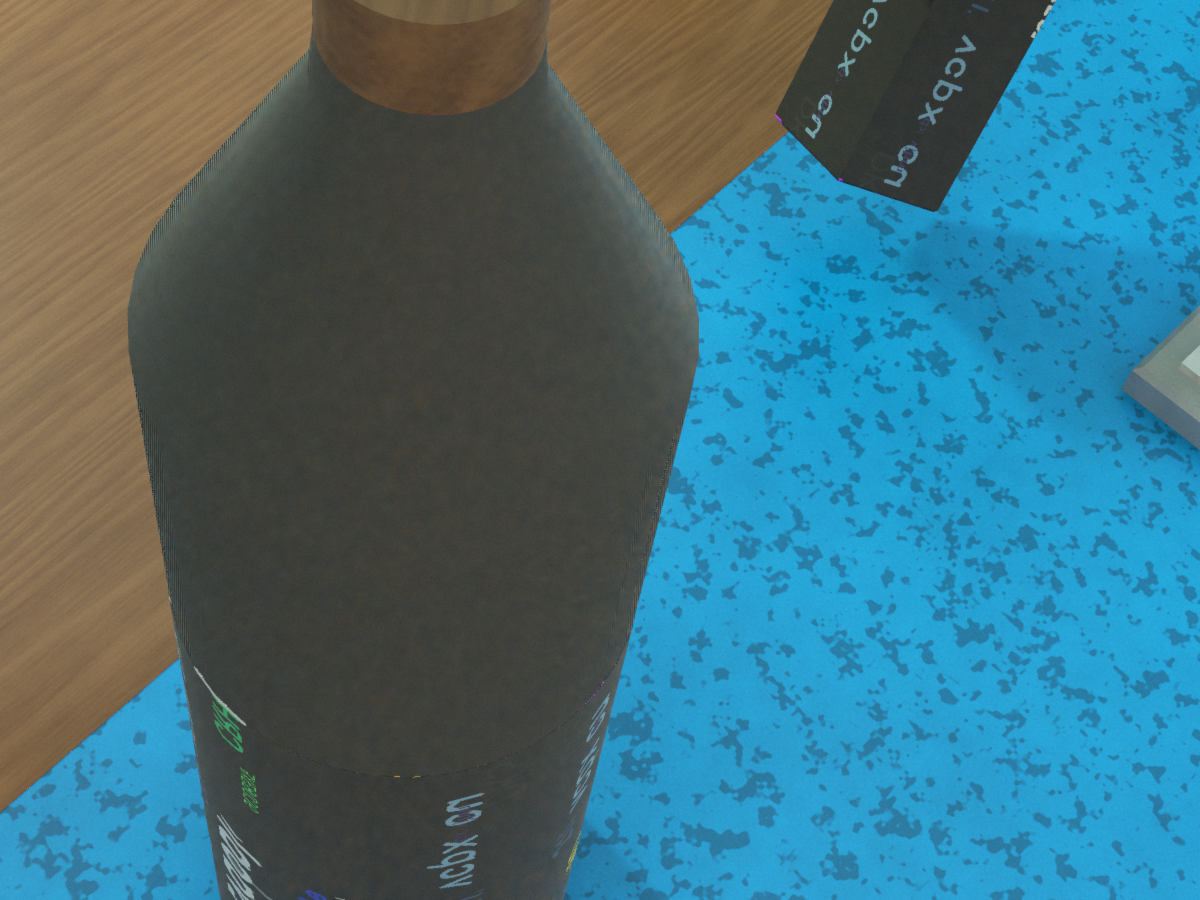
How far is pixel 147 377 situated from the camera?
29.5cm

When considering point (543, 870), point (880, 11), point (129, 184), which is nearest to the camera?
point (543, 870)

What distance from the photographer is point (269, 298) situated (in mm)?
273

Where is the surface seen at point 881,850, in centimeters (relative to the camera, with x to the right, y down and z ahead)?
(7.3, 10.4, 52.0)

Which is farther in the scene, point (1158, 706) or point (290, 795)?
point (1158, 706)

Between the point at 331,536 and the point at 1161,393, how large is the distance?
371 millimetres

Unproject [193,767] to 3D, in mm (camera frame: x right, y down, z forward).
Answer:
(-104, 81, 513)

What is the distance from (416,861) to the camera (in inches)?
15.24

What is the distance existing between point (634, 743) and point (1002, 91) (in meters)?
0.215

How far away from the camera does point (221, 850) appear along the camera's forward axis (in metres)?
0.438

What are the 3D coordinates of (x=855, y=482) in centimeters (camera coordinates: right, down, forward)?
(7.4, 0.9, 58.0)

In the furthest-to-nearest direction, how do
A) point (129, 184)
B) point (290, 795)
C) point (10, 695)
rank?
point (129, 184) → point (10, 695) → point (290, 795)

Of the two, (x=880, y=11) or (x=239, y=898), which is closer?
(x=239, y=898)

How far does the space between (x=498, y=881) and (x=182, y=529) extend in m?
0.133

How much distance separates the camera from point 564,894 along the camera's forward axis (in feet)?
1.613

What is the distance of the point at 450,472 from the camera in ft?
0.918

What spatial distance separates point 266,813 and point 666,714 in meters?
0.170

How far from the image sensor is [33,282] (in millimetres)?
587

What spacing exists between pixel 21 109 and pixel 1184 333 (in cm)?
36.3

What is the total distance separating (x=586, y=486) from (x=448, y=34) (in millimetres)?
78

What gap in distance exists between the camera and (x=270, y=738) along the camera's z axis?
1.156 ft

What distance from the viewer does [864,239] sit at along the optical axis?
2.062ft
